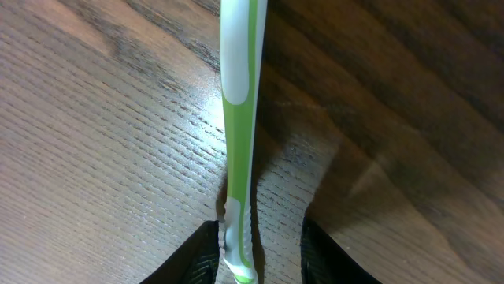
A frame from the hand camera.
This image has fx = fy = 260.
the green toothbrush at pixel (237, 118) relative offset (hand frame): Left: 4 mm, then up: 45 mm, then forward: 0 mm
